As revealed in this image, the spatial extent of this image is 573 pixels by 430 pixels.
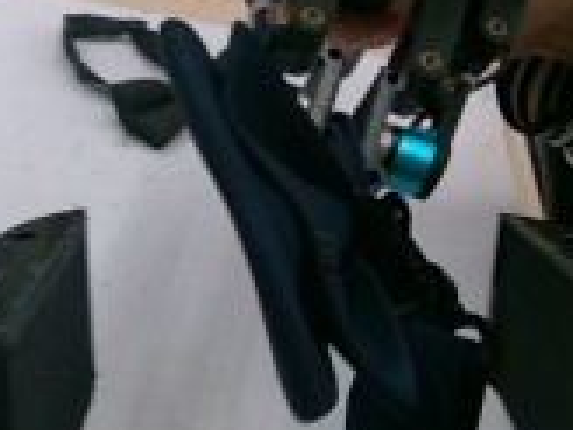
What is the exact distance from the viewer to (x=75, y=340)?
0.309 ft

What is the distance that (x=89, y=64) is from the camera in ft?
1.532

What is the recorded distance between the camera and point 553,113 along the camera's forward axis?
32.1 cm

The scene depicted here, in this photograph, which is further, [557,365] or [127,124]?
[127,124]

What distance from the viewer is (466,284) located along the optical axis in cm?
36.6

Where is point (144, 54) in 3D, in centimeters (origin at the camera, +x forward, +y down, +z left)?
(48.0, -10.3, 9.1)

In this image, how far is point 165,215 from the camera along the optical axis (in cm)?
36.6

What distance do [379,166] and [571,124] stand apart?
160mm

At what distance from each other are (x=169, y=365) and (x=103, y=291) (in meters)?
0.048

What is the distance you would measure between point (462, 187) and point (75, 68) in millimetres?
241

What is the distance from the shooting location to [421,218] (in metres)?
0.403

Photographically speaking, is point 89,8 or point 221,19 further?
point 221,19

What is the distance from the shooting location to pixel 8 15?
0.500 meters

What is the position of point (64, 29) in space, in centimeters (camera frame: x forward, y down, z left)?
(47.5, -11.8, 14.2)

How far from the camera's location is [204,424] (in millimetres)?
276

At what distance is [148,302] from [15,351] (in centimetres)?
24.8

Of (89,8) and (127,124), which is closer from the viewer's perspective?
(127,124)

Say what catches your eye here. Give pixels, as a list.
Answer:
- bow tie [333, 291]
